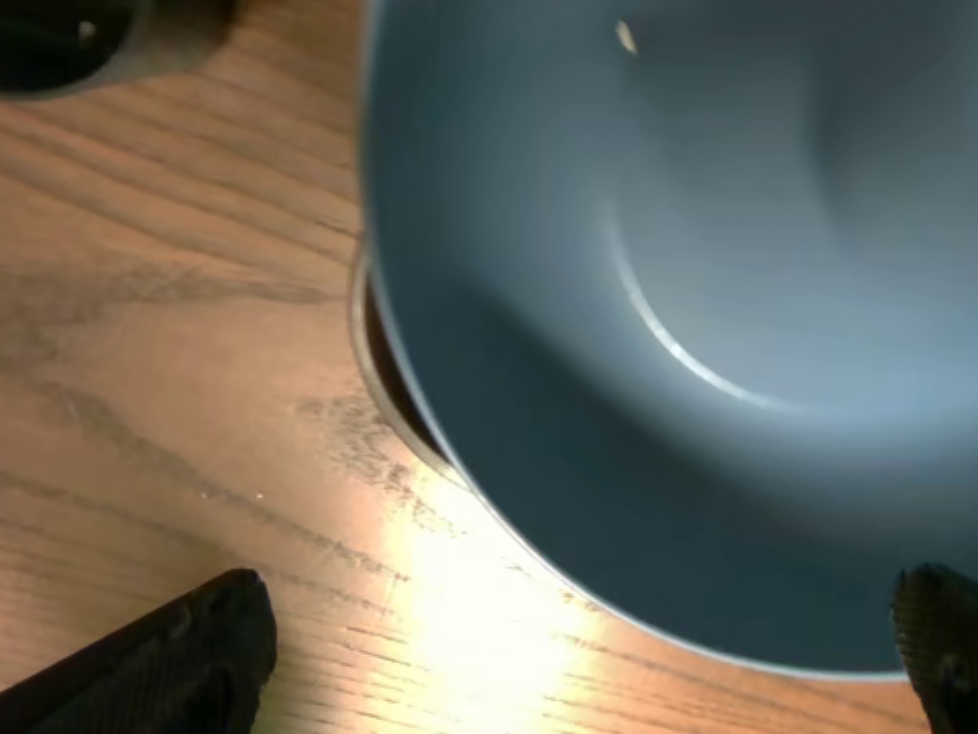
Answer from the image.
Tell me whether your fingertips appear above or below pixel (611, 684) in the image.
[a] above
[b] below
a
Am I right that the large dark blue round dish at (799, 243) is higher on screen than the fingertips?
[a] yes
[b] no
a
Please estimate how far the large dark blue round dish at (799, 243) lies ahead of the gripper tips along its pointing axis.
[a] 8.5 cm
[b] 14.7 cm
a
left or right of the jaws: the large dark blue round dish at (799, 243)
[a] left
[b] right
b
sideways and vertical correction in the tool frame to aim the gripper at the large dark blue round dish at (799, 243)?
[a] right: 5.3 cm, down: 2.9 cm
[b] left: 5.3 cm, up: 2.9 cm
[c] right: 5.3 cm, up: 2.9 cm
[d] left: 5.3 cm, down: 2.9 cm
c
